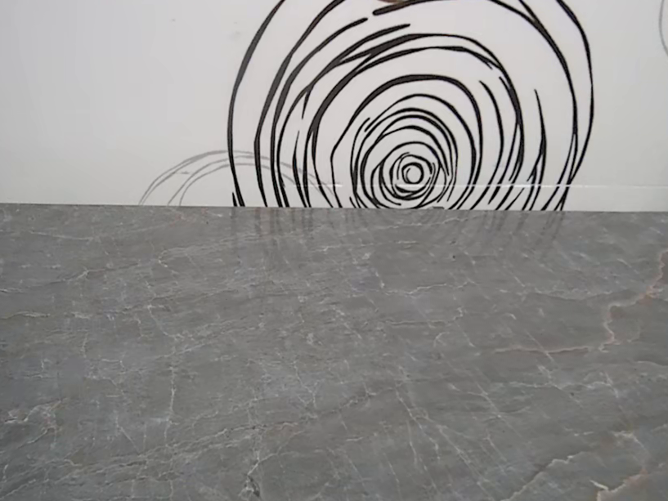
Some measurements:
Can you tell how far point <201, 121> is from the camera?
Somewhere near 474 millimeters.

Which is closer: point <257, 266>, point <280, 183>?
Point <257, 266> is the nearer one.

How much larger is the depth of point <12, 346> than that of point <432, 483>?
By about 50 millimeters.

Need depth of point <21, 160> from the camera.
It's about 470 millimeters away.

Distance of point <253, 48> from the lens?
Roughly 452 millimeters from the viewpoint.

how far is it point <21, 160> to point <201, 121>
168 millimeters or so.

Straight-line distance, point <432, 483> to point <253, 48>?
roughly 340 millimeters

